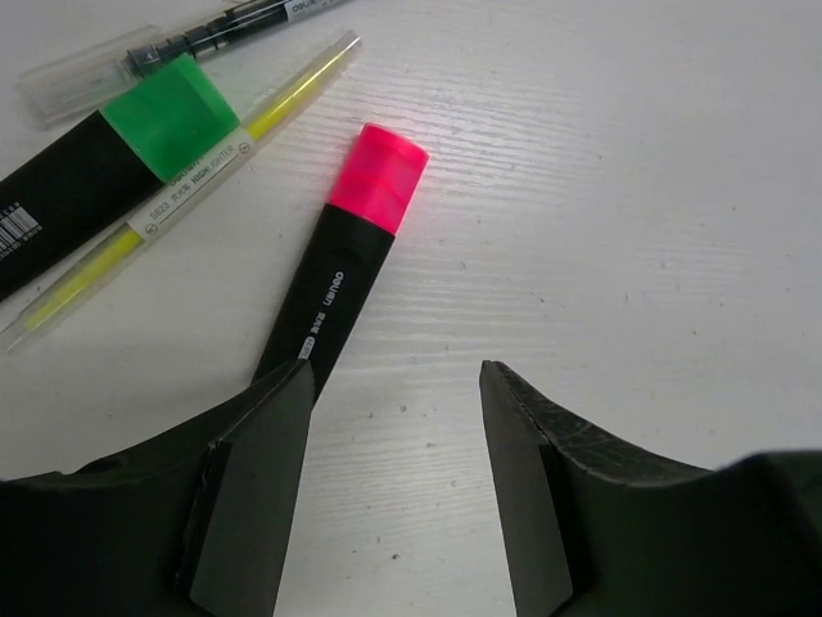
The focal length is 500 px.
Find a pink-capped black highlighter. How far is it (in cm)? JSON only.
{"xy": [344, 273], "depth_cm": 17.4}
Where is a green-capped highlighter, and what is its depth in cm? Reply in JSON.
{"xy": [122, 165], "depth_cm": 15.0}
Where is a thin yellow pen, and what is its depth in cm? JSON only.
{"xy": [193, 180], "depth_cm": 16.2}
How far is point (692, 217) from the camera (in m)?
0.23
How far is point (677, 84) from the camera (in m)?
0.23
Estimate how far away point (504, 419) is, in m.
0.11
